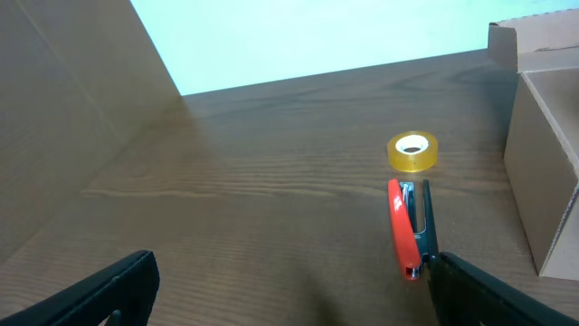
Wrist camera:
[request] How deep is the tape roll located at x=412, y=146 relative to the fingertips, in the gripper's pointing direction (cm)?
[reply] 24.6 centimeters
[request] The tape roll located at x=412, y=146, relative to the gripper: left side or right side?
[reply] right
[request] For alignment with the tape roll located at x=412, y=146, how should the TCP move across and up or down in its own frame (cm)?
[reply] right: 14.2 centimeters, down: 6.0 centimeters
